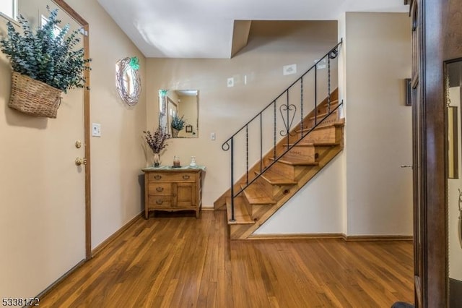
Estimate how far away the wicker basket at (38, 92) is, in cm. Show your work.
Endpoints: (10, 89), (58, 108)
Physical span ≈ 30.7 cm
Apparent span = sqrt((58 - 10)^2 + (108 - 89)^2) = 52 px
Focal length ≈ 230 px
Distance = focal length * physical span / apparent span = 230 * 30.7 / 52 = 135.8 cm
